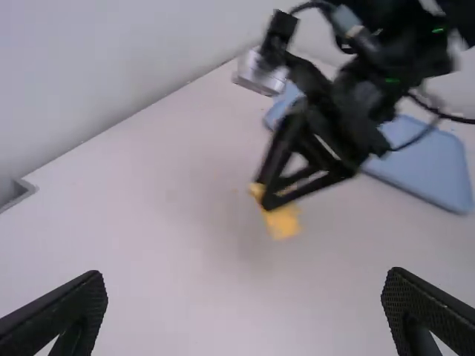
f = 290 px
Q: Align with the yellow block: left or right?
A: right
